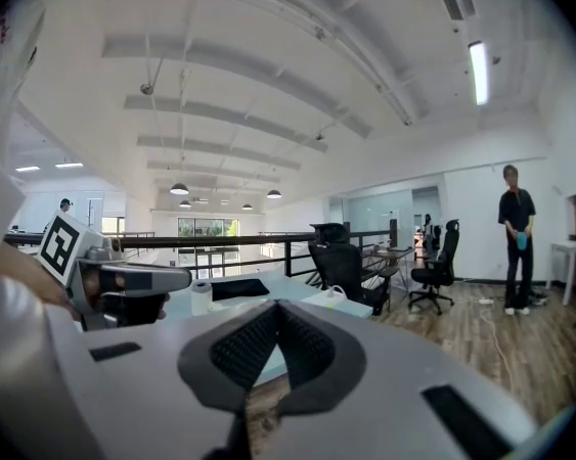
<question>In this picture, how far from the camera is the surface at <301, 236>?
1) 1.61 m
2) 0.87 m</question>
<answer>1</answer>
<question>Roughly how far is the surface at <301, 236> from the paper roll at <203, 294> in the actual scene?
1) 0.58 m
2) 1.23 m
3) 0.13 m
4) 0.27 m</question>
<answer>2</answer>
<question>Is the paper roll at <203, 294> in front of the surface at <280, 102>, as seen from the camera?
1) Yes
2) No</question>
<answer>1</answer>
<question>Estimate, in the real 3D scene, the distance from the surface at <327, 204> to the surface at <305, 91>.
1) 3.63 m
2) 2.04 m
3) 6.45 m</question>
<answer>1</answer>
<question>Is it the surface at <330, 199> or the surface at <382, 101> that's closer to the camera?
1) the surface at <382, 101>
2) the surface at <330, 199></question>
<answer>1</answer>
<question>Determine whether the surface at <327, 204> is located at a distance greater than 4 m from the camera.
1) No
2) Yes</question>
<answer>2</answer>
<question>Can you measure the surface at <214, 230> to the surface at <382, 101>?
1) 4.50 m
2) 6.79 m
3) 15.45 m
4) 10.24 m</question>
<answer>2</answer>
